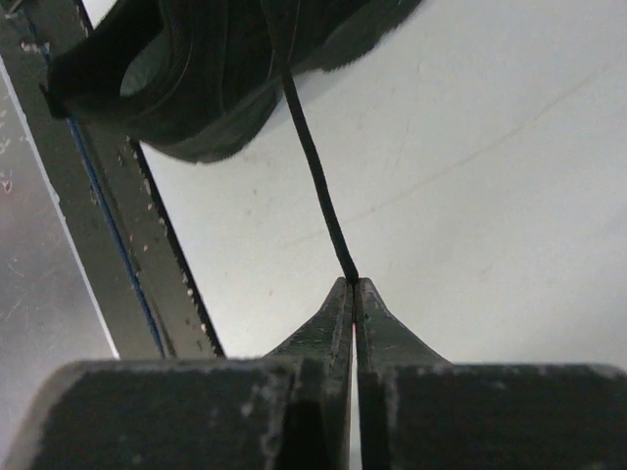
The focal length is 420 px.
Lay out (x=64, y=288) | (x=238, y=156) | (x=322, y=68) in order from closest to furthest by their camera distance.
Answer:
1. (x=322, y=68)
2. (x=238, y=156)
3. (x=64, y=288)

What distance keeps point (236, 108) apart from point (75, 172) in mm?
230

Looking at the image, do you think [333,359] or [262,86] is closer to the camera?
[333,359]

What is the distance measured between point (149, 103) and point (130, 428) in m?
0.251

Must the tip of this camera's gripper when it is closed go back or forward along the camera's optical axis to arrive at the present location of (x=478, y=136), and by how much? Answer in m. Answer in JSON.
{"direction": "forward", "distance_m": 0.099}

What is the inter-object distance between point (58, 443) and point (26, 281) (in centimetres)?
54.8

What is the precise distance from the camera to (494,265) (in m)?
0.254

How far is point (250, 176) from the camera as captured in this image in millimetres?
334

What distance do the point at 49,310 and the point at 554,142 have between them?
1.666 ft

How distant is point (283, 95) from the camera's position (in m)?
0.311

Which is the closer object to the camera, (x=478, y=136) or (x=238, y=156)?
(x=478, y=136)

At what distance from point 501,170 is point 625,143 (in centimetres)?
6.6

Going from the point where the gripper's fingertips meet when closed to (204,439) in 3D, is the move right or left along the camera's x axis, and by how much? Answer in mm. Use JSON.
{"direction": "left", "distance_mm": 22}

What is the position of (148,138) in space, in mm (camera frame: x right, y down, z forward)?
(-105, -62, 283)

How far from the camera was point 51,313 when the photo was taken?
480mm

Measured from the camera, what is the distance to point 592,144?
219 millimetres

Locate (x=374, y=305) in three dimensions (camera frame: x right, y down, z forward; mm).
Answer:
(17, 19, 113)

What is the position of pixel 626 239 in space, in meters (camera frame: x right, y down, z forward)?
(0.174, 0.002, 0.216)

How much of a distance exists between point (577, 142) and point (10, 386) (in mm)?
649

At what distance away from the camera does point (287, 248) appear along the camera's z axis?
0.326m

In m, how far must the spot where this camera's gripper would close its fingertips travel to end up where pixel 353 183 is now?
0.154

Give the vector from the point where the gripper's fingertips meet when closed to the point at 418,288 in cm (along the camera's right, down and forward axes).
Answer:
(5.7, 1.8, 13.1)

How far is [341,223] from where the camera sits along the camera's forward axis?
0.301 meters

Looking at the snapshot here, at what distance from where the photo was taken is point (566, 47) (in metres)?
0.218

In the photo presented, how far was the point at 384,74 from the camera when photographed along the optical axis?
0.271 metres

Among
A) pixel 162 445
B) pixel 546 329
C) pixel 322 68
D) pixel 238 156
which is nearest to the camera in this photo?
pixel 162 445

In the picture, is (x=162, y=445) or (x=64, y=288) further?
(x=64, y=288)
